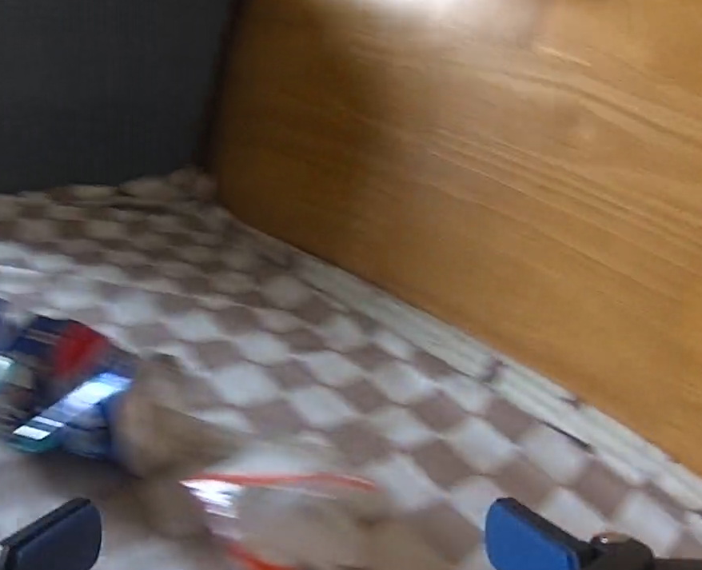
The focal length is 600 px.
So how far is the spot at pixel x=229, y=556 from the spot at pixel x=161, y=223?
A) 479 mm
B) 136 mm
C) 255 mm
D) 899 mm
Answer: A) 479 mm
If I drew a straight line from the spot at pixel x=73, y=565 to the spot at pixel x=519, y=488, how long would it be?
A) 618 mm
B) 130 mm
C) 284 mm
D) 60 mm
Answer: C) 284 mm
Work out whether the spot at pixel x=42, y=332 or the spot at pixel x=73, y=565 is the more distant one.
A) the spot at pixel x=73, y=565
B) the spot at pixel x=42, y=332
Answer: B) the spot at pixel x=42, y=332
So how far away from us is the spot at pixel x=519, y=488 in this picture?
A) 190 mm
B) 110 mm
C) 568 mm
D) 329 mm
Answer: D) 329 mm
